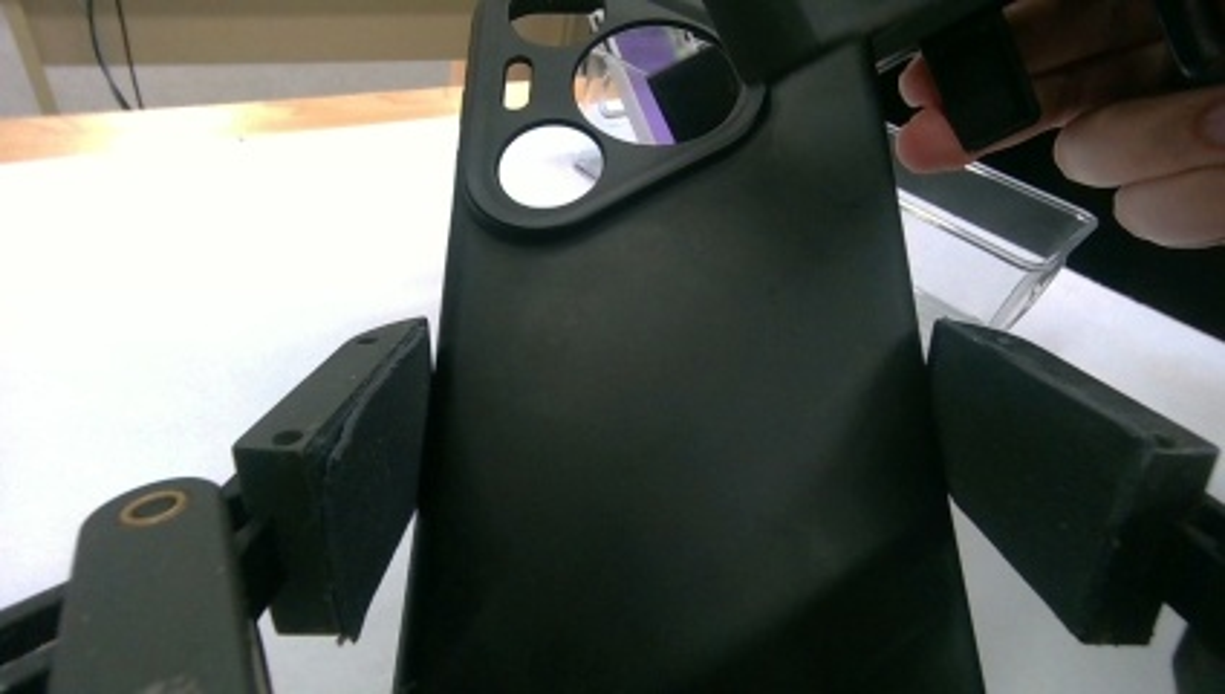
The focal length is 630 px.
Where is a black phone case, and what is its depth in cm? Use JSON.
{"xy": [686, 527], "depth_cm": 7.8}
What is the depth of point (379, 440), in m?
0.074
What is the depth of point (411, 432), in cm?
8.3
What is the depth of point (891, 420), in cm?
8.3
